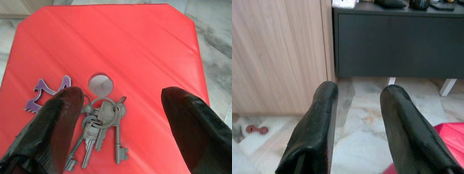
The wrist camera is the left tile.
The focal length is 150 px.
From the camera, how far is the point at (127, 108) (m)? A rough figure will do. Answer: The depth is 0.17 m.
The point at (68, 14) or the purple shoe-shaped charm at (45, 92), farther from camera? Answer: Probably the point at (68, 14).
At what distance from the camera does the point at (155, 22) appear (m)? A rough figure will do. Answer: Its depth is about 0.21 m.
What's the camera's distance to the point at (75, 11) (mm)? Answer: Estimated at 221 mm.
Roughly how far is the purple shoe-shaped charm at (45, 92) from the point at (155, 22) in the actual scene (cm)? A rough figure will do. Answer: 18 cm or so.
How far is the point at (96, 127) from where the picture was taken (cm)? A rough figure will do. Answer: Somewhere near 16 cm.
